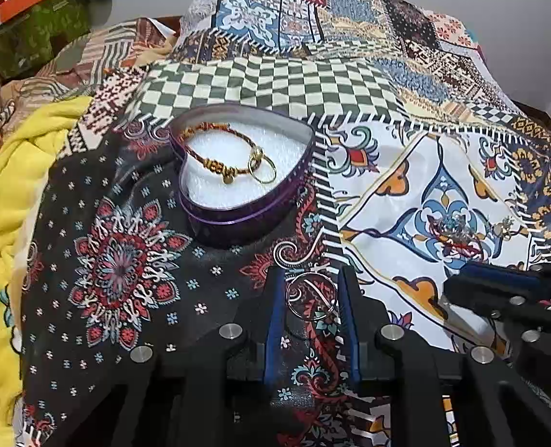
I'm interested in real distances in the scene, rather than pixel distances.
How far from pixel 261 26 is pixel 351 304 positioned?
0.522m

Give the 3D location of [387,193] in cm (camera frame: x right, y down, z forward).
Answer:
(8.0, -2.1, 20.3)

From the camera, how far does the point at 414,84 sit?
0.288 m

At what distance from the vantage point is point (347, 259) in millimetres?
169

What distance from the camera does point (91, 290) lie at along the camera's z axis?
171 mm

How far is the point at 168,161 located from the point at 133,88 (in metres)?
0.144

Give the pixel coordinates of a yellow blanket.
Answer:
(8, 228)

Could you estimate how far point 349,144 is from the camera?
217 millimetres

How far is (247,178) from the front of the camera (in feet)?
0.584

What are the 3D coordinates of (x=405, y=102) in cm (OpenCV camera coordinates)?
(12.5, -11.7, 25.1)

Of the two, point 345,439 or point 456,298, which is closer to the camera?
point 345,439

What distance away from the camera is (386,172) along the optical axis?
21.2cm

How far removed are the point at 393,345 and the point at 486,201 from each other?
0.207 metres

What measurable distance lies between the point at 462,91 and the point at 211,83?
0.488 m

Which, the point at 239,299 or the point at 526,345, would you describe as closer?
the point at 526,345

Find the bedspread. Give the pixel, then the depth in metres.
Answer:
(360, 83), 0.250 metres

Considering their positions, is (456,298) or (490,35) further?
(490,35)

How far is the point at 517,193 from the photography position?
0.699 feet

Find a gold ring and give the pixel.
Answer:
(266, 170)

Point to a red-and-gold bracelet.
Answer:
(215,165)

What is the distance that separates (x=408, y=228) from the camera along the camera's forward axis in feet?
0.638

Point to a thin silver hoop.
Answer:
[312, 316]

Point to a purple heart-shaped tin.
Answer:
(235, 218)
